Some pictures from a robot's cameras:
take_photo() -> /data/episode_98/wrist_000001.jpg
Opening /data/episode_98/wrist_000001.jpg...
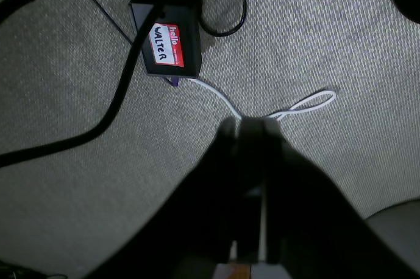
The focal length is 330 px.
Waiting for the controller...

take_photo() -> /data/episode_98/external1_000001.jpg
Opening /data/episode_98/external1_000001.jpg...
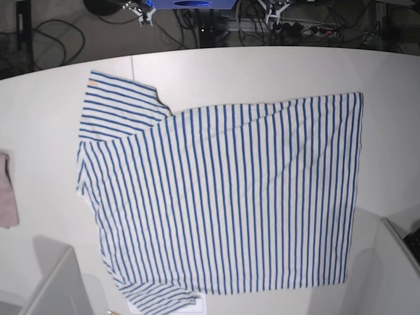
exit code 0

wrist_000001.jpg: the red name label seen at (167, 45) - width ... 5 cm.
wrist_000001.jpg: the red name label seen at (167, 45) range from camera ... 55 cm.
